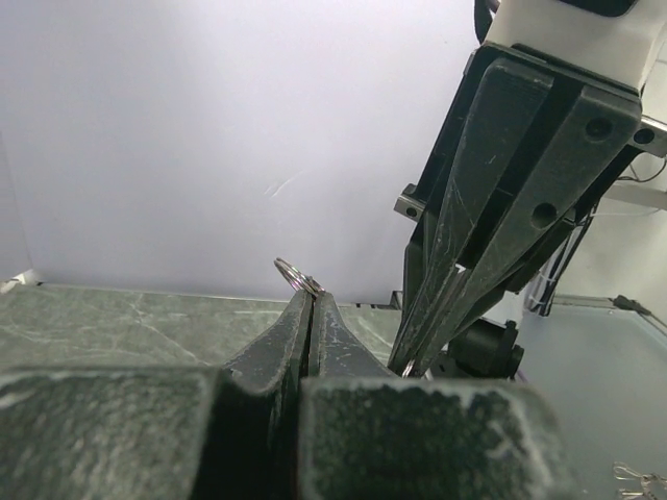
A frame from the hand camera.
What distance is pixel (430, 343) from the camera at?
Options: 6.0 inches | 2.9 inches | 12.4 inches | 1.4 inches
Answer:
6.0 inches
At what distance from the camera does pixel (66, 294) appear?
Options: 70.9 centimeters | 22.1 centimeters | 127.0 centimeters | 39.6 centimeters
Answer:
70.9 centimeters
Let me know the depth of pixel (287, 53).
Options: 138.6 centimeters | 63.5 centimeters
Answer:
63.5 centimeters
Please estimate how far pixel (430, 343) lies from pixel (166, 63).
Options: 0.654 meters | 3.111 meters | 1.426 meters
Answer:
0.654 meters
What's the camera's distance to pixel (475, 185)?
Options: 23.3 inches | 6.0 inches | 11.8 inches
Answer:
6.0 inches
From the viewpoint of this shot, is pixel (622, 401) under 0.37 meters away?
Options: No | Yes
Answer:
No
